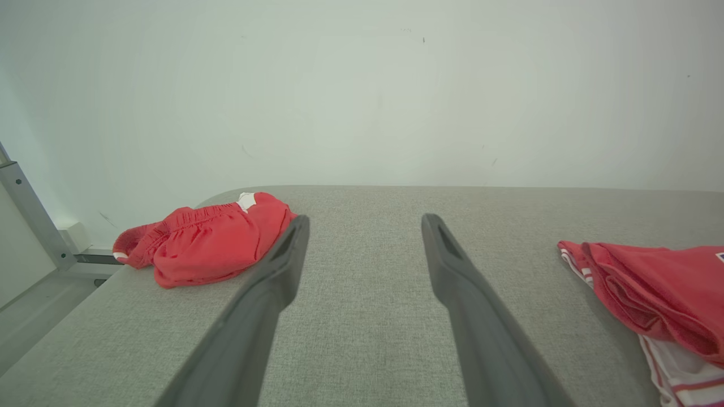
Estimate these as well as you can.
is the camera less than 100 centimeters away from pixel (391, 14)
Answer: Yes.
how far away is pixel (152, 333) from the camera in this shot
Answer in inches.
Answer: 9.3 inches.
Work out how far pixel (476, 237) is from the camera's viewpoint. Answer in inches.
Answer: 12.8 inches.
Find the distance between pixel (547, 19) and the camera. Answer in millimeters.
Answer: 497 millimeters.
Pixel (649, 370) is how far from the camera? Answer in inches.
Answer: 7.5 inches.
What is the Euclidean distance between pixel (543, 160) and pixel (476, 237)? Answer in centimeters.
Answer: 42.9 centimeters.
